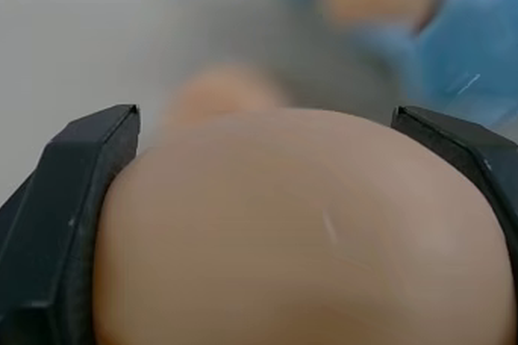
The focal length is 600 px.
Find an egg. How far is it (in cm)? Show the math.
Location: (305, 289)
Opposite edges: (94, 279), (512, 279)
Size in the image = 512 - 94 = 418 px
True size: about 4.5 cm
Depth = focal length * true size / size in the image = 600 * 4.5 / 418 = 6.5 cm
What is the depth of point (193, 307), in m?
0.061
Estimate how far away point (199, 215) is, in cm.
6.6
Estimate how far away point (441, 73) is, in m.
0.221
